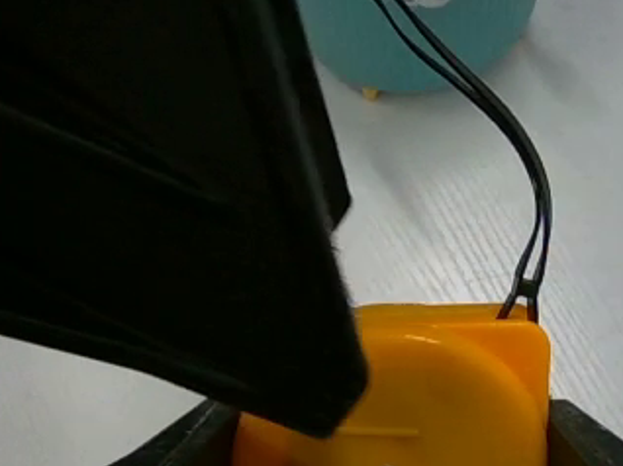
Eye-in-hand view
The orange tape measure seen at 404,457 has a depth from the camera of 12 cm.
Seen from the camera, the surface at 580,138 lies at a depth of 42 cm.
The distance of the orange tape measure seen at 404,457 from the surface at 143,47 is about 8 cm.
